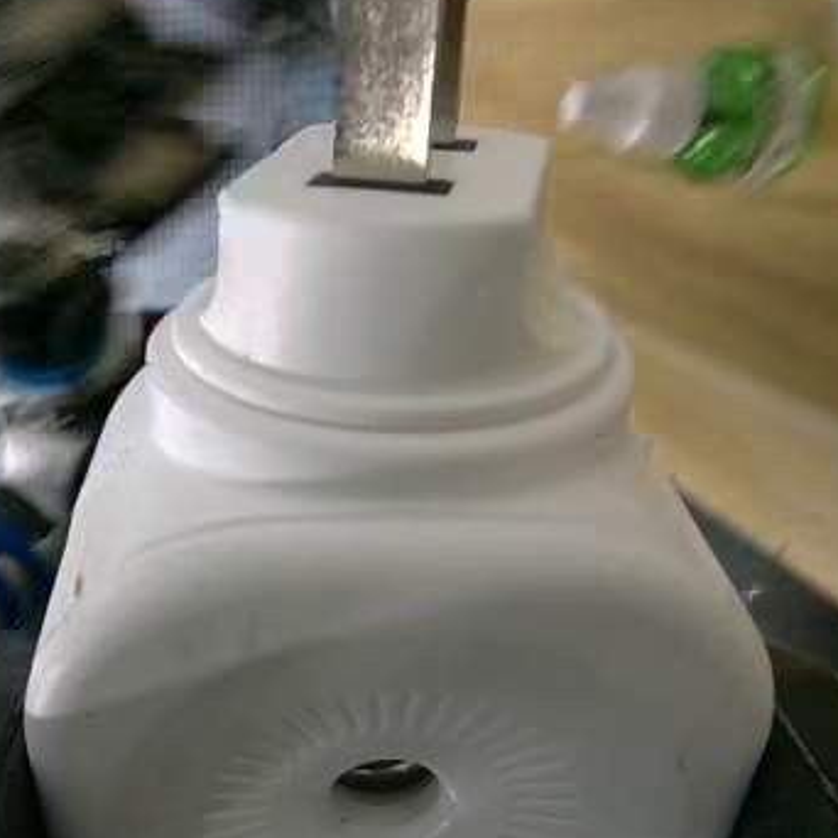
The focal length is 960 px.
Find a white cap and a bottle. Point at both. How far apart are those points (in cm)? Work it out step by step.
White cap: pixel (643, 109), depth ≈ 31.6 cm
Bottle: pixel (731, 116), depth ≈ 31.7 cm
Difference across the image ≈ 3.0 cm
Depth difference = 31.7 - 31.6 = 0.1 cm
Straight-line distance = sqrt(difference across the image^2 + depth difference^2) = sqrt(3.0^2 + 0.1^2) = 3.0 cm
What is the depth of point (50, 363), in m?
0.345
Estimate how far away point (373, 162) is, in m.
0.068
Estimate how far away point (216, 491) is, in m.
0.068
